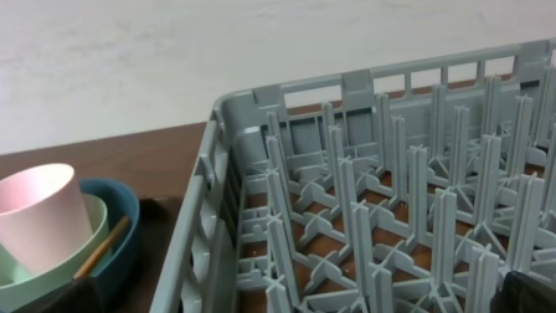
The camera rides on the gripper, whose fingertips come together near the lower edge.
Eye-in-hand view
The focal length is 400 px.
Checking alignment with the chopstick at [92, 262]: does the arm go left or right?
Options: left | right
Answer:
left
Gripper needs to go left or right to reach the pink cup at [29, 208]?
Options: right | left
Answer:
left
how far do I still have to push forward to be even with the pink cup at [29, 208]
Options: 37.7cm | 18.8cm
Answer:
18.8cm
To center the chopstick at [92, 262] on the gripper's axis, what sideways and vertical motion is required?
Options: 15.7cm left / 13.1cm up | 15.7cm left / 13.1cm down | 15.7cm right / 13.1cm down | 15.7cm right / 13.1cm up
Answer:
15.7cm left / 13.1cm down
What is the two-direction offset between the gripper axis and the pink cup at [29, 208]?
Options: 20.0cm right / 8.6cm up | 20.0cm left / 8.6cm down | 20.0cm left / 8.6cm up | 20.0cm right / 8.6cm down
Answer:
20.0cm left / 8.6cm down
